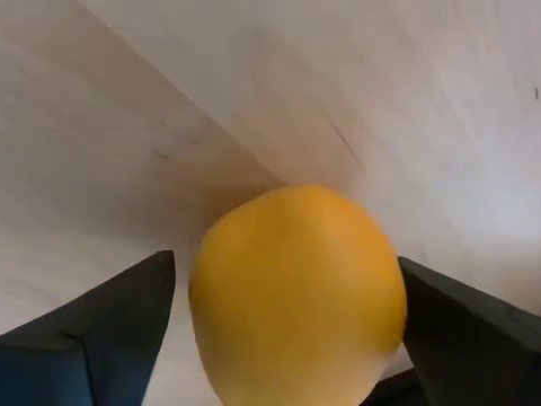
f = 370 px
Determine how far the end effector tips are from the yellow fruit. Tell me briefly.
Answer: About 1.2 in straight-line.
